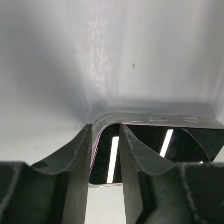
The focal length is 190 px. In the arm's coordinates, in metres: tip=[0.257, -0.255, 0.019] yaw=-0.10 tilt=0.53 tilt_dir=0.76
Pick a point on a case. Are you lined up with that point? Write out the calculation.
Case: pixel (161, 118)
Where the gripper would land: (104, 126)
Offset right in the image: about 0.053 m
Offset up in the image: about -0.006 m, after correcting for the viewing angle (in raw pixels, the point is above the landing spot)
Image right, in the arm's axes = (cos(yaw), sin(yaw)) = (cos(-0.10), sin(-0.10)) = (0.995, -0.100)
Image up, in the arm's axes = (-sin(yaw), cos(yaw)) = (0.100, 0.995)
Move = offset right * image right + offset up * image up = 0.053 * (0.995, -0.100) + (-0.006) * (0.100, 0.995) = (0.052, -0.011) m
Goal = tip + move = (0.257, -0.255) + (0.052, -0.011) = (0.309, -0.266) m
Length of the move = sqrt(0.052^2 + (-0.011)^2) = 0.053 m
Lined up (within 0.02 m)? 0.053 >= 0.02, so no
